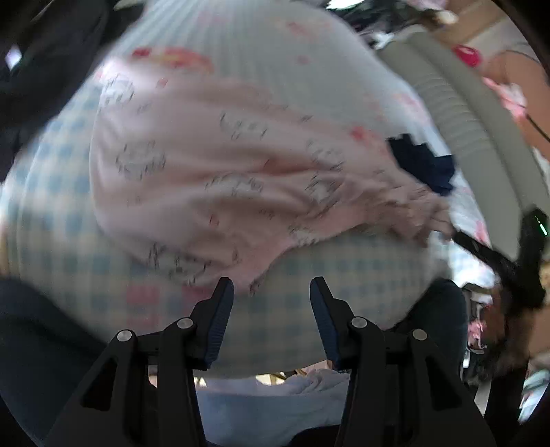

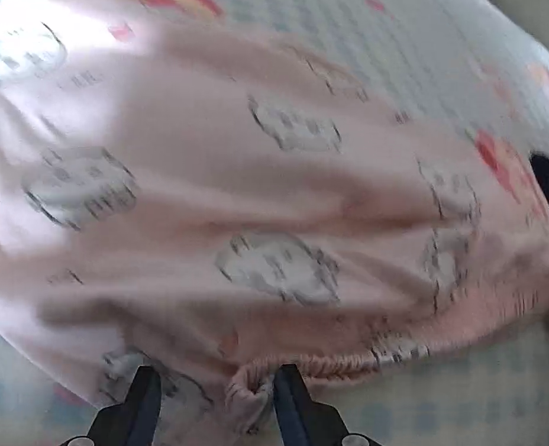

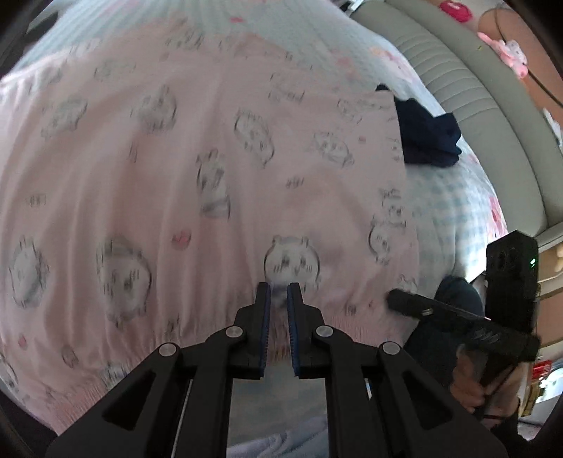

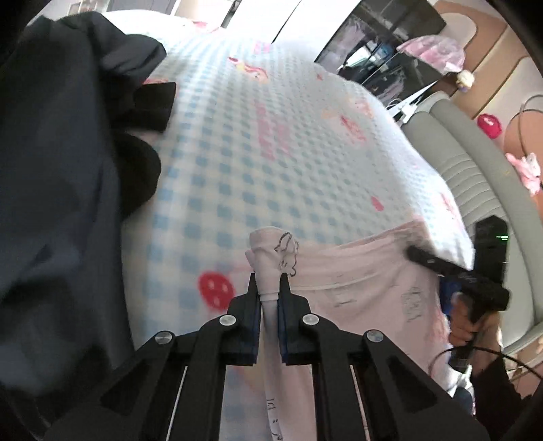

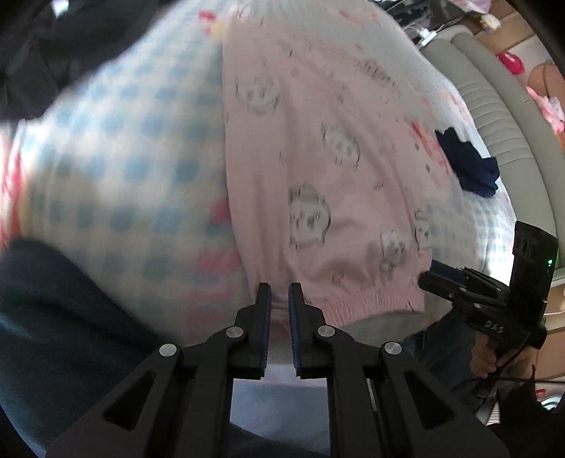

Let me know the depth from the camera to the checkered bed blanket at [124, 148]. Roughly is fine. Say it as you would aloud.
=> ten centimetres
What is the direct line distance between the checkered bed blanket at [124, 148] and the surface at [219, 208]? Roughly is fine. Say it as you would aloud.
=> seven centimetres
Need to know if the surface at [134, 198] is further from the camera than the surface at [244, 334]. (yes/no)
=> yes
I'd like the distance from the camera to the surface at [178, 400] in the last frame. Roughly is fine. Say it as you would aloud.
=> five centimetres
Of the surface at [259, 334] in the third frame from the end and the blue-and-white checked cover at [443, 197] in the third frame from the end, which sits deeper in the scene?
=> the blue-and-white checked cover at [443, 197] in the third frame from the end
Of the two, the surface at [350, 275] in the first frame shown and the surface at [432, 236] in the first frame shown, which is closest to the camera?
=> the surface at [350, 275] in the first frame shown
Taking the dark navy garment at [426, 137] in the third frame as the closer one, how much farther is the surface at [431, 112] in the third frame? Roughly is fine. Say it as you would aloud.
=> eleven centimetres
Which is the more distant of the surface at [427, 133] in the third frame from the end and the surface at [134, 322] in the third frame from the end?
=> the surface at [427, 133] in the third frame from the end
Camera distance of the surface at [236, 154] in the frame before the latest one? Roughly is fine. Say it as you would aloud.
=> twenty-five centimetres
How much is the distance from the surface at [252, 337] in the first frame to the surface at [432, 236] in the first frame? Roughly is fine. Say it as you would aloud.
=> forty-two centimetres
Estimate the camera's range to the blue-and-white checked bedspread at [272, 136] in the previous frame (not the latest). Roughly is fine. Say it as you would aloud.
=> thirty-one centimetres
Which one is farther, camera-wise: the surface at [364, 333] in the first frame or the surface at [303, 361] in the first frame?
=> the surface at [303, 361] in the first frame
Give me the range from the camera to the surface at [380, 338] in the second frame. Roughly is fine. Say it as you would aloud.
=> fourteen centimetres
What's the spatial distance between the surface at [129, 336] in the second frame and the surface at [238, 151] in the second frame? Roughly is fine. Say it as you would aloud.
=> seven centimetres
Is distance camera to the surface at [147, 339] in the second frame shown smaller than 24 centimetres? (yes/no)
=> yes
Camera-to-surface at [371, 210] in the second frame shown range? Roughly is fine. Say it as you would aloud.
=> fifteen centimetres
